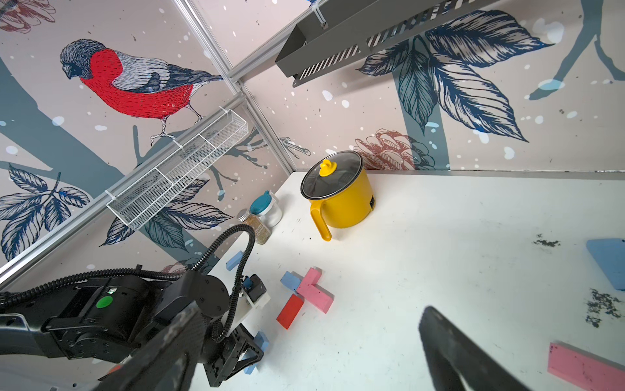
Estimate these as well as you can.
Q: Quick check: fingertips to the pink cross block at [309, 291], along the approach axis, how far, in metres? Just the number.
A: 0.277
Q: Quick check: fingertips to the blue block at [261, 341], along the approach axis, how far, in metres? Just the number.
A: 0.199
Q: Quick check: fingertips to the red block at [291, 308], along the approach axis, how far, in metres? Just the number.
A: 0.256
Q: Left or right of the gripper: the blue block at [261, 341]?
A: left
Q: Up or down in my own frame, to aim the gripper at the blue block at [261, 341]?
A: down
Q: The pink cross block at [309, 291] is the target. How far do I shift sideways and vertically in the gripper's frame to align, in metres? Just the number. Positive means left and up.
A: [0.006, -0.304]
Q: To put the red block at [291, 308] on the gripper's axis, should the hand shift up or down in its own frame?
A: down
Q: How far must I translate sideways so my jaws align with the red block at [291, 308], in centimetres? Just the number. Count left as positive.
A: 4.3
